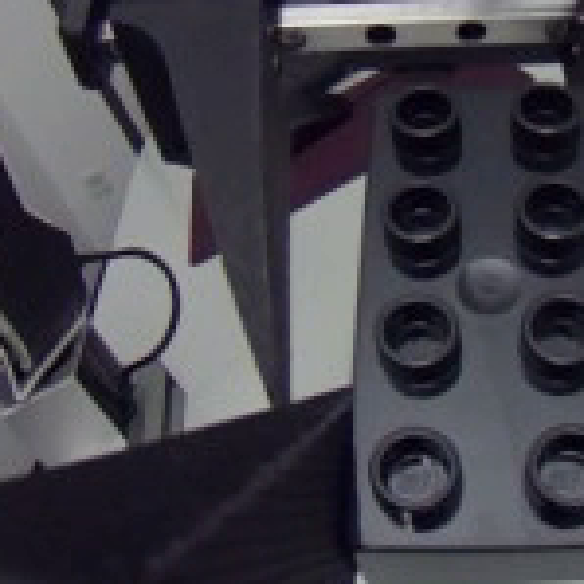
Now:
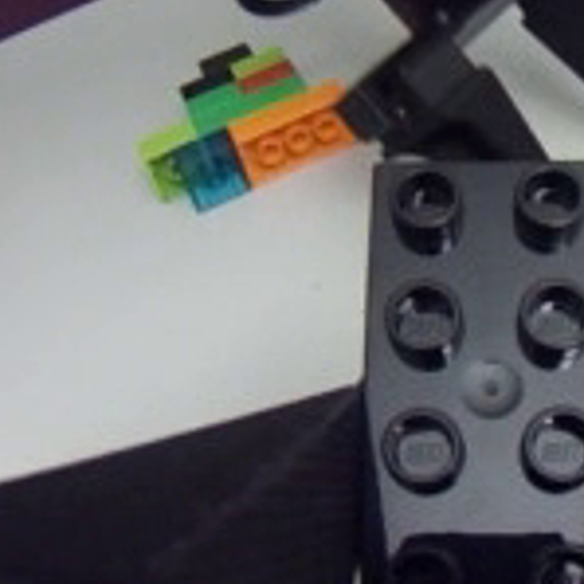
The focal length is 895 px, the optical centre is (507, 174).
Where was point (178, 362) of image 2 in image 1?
hidden
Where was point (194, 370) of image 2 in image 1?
hidden
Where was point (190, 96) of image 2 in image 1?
hidden
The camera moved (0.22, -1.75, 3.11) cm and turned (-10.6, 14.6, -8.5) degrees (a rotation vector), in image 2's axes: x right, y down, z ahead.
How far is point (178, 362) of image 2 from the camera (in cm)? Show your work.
In image 1: hidden, so can't triangulate
Depth ≈ 36.7 cm
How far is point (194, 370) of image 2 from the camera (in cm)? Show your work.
In image 1: hidden, so can't triangulate
Depth ≈ 36.2 cm
